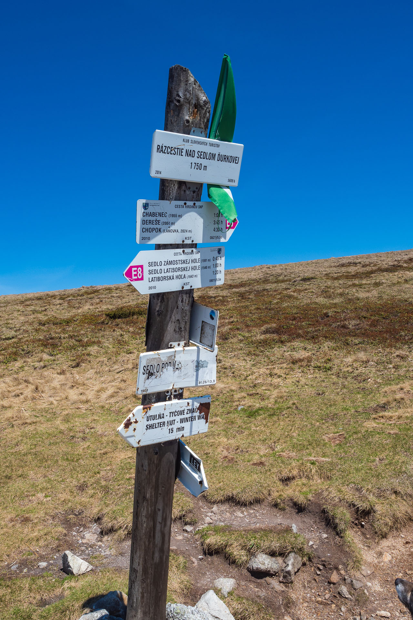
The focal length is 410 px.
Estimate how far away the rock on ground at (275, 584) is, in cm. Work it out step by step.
Edge pixels: (265, 577), (283, 590)
Actual span ≈ 28.4 cm
Span in the image = √((283 − 265)² + (590 − 577)²) = 22 px
Depth = focal length × actual span ÷ span in the image = 410 × 28.4 ÷ 22 = 529.3 cm
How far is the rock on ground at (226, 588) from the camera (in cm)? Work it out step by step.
Edge pixels: (217, 578), (231, 590)
Actual span ≈ 24.3 cm
Span in the image = √((231 − 217)² + (590 − 578)²) = 18 px
Depth = focal length × actual span ÷ span in the image = 410 × 24.3 ÷ 18 = 553.5 cm
